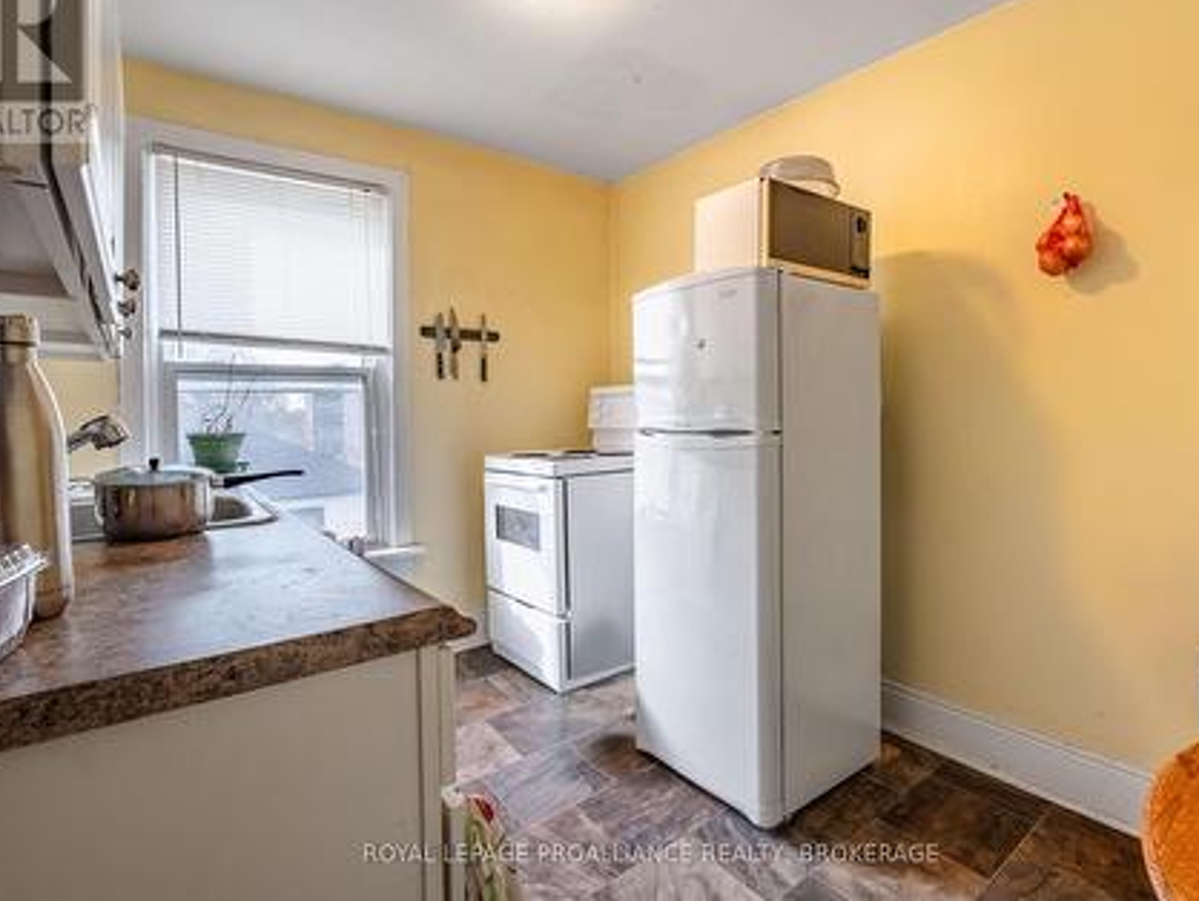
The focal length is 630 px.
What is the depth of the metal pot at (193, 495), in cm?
113.6
